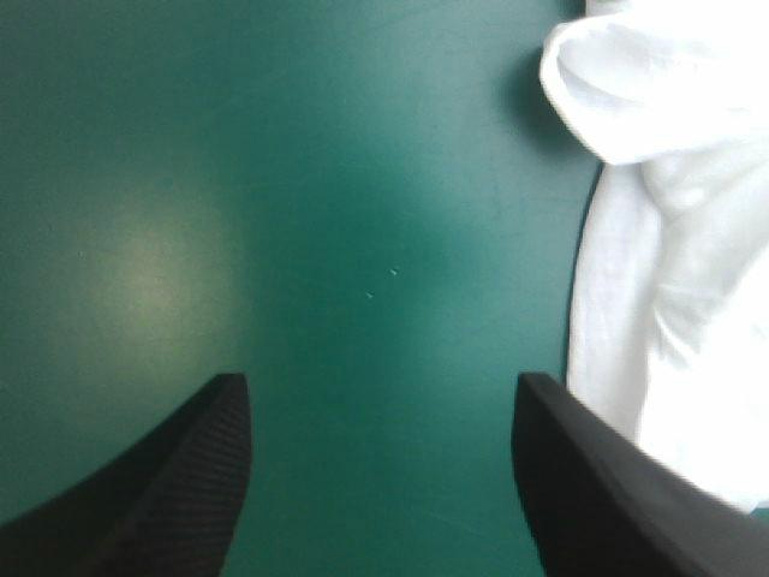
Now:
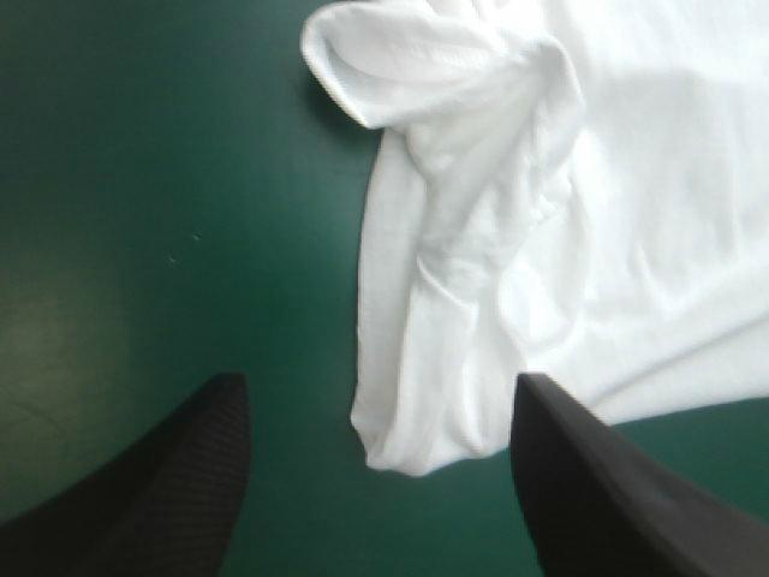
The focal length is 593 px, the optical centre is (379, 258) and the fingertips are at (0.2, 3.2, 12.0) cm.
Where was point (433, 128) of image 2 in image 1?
[683, 157]
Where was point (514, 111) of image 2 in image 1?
out of view
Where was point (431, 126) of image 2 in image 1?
[682, 156]
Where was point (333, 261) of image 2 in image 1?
[542, 302]
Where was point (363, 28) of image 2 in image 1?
[616, 45]
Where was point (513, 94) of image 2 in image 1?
out of view
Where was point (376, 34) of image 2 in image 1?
[632, 51]
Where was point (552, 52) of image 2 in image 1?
out of view
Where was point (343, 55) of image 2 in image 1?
[577, 71]
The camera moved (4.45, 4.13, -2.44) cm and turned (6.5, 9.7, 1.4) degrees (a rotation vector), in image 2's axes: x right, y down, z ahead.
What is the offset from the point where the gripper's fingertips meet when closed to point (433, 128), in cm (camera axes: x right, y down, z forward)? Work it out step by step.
In image 1: (683, 157)
Lens distortion: small
Without the rotation = (683, 157) rotated by (-6.5, -9.7, -1.4) degrees = (561, 224)
Shift in x = 561 − 433 = 128 px
Pixels from centre = 561 − 379 = 182 px
Depth = (focal length × move right − pixels from centre × move ahead) / shift = (593 × 4.45 − 182 × (-2.44)) / 128 = (2638.85 − (-444.08)) / 128 = 3082.93 / 128 = 24.1 cm
Right of the camera = (x − centre x) × depth / focal length = (433 − 379) × 24.1 / 593 = 2.2 cm
Down from the camera = (y − centre y) × depth / focal length = (128 − 258) × 24.1 / 593 = -5.3 cm
Offset = (right, down, depth) − fingertips = (2.2, -5.3, 24.1) − (0.2, 3.2, 12.0) = (2.0, -8.5, 12.1) cm
If I closed now, would that point be between the fingertips? no
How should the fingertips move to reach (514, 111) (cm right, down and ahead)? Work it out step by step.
In image 1: out of view, so can't triangulate
Depth by eye ≈ 23.7 cm
Right of the camera = (x − centre x) × depth / focal length = (514 − 379) × 23.7 / 593 = 5.4 cm
Down from the camera = (y − centre y) × depth / focal length = (111 − 258) × 23.7 / 593 = -5.9 cm
Offset = (right, down, depth) − fingertips = (5.4, -5.9, 23.7) − (0.2, 3.2, 12.0) = (5.2, -9.1, 11.7) cm
If I closed now, would that point be between the fingertips? no
